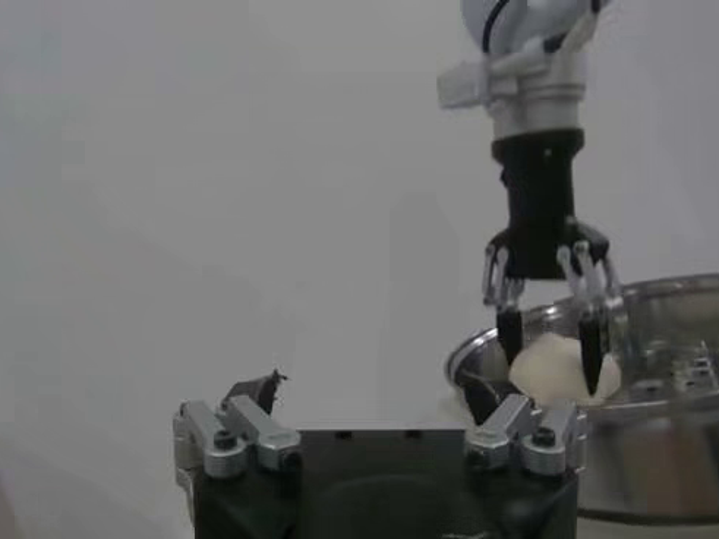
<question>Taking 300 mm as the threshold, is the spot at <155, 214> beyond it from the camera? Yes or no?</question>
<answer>yes</answer>
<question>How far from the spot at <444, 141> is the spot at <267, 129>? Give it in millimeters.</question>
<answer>Looks like 242 mm.</answer>
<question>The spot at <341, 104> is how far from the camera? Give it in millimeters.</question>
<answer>651 mm, roughly.</answer>
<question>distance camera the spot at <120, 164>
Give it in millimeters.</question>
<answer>Approximately 636 mm.</answer>
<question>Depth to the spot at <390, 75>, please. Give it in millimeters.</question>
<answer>Its depth is about 653 mm.</answer>
